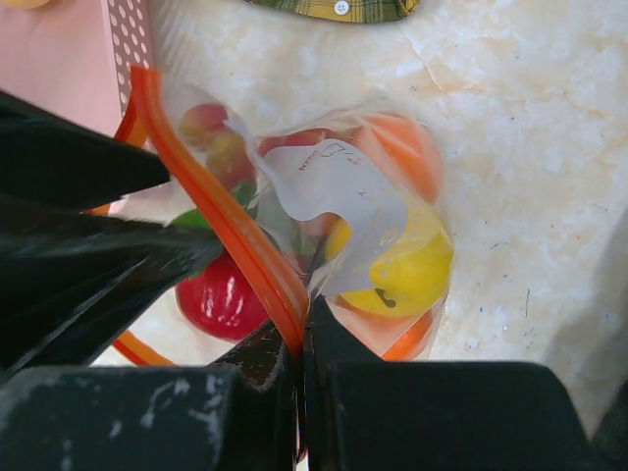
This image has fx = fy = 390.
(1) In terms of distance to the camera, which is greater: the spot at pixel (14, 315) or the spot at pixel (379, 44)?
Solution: The spot at pixel (379, 44)
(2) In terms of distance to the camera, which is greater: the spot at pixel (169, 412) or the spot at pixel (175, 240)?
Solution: The spot at pixel (175, 240)
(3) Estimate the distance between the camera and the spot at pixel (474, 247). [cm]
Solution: 33.2 cm
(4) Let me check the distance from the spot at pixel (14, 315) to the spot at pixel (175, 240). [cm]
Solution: 4.9 cm
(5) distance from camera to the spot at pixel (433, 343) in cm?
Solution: 33.8 cm
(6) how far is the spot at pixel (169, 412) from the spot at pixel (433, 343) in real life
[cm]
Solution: 33.7 cm
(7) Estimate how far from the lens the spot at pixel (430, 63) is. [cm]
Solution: 33.0 cm
